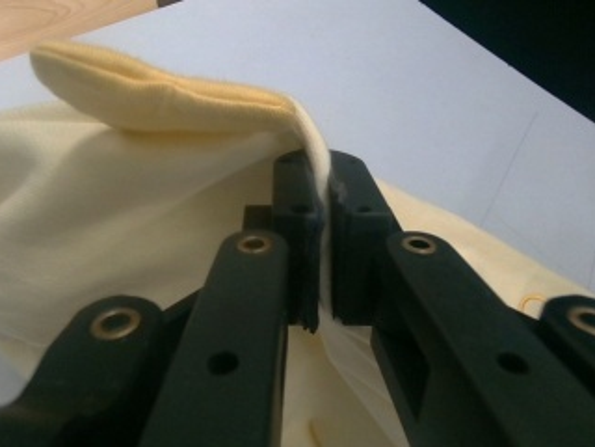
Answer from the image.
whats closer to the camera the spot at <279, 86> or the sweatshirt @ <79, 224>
The nearer one is the sweatshirt @ <79, 224>.
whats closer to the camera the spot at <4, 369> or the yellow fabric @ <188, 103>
The nearer one is the yellow fabric @ <188, 103>.
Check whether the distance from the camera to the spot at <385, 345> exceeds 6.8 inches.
Nope.
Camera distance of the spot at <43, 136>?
About 11.7 centimetres from the camera.
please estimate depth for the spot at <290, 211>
That's 9.0 centimetres.
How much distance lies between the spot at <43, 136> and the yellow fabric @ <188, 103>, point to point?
Just about 4.7 centimetres.
